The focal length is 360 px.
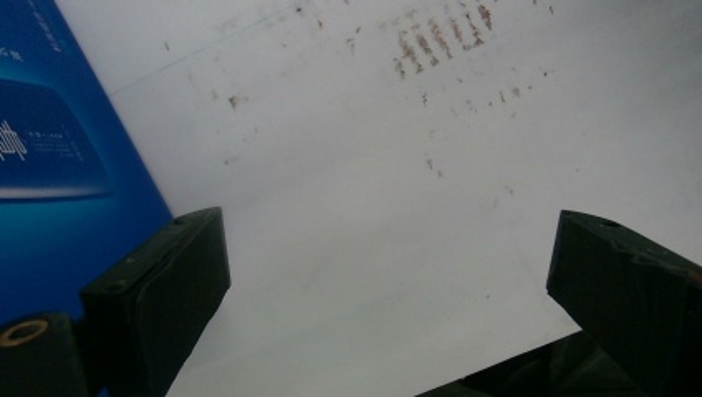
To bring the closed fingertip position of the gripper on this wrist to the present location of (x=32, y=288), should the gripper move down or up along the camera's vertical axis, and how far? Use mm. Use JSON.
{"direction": "down", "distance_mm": 29}

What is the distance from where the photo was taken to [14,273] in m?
0.140

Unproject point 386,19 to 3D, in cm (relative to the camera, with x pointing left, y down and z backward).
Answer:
(-2.4, -12.2, -24.2)

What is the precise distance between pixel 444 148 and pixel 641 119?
0.138 meters

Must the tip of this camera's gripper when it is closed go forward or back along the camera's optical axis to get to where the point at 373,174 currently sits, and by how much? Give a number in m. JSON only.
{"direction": "forward", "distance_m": 0.143}

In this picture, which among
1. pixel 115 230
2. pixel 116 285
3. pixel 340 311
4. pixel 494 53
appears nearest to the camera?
pixel 116 285

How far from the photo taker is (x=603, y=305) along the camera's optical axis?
74 mm

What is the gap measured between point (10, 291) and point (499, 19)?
0.974 ft

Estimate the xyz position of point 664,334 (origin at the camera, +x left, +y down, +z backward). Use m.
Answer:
(-0.053, 0.023, -0.061)

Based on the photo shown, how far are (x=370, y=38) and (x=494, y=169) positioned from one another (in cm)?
12.5

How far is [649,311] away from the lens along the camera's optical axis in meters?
0.063

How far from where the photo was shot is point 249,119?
25.2cm

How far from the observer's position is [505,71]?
24.5cm

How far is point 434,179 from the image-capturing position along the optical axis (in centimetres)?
25.6

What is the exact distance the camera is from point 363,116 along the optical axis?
251mm

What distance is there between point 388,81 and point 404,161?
2.20 inches

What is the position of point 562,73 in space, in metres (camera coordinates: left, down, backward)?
(-0.145, -0.086, -0.245)

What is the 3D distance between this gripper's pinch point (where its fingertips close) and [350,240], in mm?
152

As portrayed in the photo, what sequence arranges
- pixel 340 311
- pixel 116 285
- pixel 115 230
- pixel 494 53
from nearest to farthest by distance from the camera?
pixel 116 285, pixel 115 230, pixel 494 53, pixel 340 311

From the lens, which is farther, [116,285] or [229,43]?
[229,43]

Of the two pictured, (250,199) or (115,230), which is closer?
(115,230)

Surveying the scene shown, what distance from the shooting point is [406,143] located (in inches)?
9.96

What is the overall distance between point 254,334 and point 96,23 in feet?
0.814

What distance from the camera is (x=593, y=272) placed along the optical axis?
0.252ft

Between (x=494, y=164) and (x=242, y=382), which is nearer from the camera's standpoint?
(x=494, y=164)

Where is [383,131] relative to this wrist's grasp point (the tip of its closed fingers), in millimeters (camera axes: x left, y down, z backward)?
(-13, -55, -139)

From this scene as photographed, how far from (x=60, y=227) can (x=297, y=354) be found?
0.589 feet
